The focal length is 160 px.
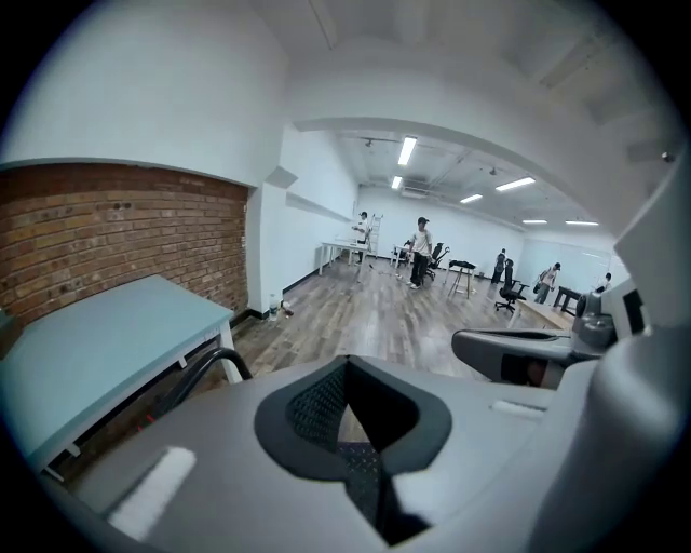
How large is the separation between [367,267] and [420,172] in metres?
3.56

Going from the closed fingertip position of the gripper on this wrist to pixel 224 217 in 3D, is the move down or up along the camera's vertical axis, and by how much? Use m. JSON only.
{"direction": "up", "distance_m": 0.561}

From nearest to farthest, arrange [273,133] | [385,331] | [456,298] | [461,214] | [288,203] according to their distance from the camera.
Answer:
[273,133], [385,331], [288,203], [456,298], [461,214]

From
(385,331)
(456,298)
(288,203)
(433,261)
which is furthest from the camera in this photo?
(433,261)

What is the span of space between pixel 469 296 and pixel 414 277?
1.52m

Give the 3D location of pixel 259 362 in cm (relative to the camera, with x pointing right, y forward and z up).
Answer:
(-66.8, 114.0, -69.5)

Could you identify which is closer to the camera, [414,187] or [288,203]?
[288,203]

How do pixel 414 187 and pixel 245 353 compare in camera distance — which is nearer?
pixel 245 353

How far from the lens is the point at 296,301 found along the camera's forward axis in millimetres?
2219

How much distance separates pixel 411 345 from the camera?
1.60 m

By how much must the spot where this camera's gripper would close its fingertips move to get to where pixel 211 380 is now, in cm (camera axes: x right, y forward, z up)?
(-94.7, 74.1, -69.4)

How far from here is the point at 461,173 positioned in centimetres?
365.1

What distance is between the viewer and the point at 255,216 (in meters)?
1.42

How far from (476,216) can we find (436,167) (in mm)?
2850

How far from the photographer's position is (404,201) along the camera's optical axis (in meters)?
5.62

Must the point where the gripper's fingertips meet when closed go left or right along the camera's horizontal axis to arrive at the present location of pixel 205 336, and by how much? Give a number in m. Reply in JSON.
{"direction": "left", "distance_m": 0.490}

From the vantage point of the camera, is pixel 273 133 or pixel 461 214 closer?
pixel 273 133

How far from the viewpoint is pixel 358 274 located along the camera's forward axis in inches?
151.24

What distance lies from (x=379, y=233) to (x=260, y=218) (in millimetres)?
5301

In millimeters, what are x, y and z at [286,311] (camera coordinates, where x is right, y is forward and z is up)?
(-687, 1914, -434)

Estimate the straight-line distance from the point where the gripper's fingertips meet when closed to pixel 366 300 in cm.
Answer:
252.8

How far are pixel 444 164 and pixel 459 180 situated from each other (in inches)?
48.29

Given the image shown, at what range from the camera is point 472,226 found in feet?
16.93

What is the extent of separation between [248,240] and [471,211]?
7.21 meters

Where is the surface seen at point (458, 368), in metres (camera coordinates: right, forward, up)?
(1.122, 1.256, -0.900)

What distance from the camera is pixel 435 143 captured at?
265.7 centimetres

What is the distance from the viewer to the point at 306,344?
1.46 metres
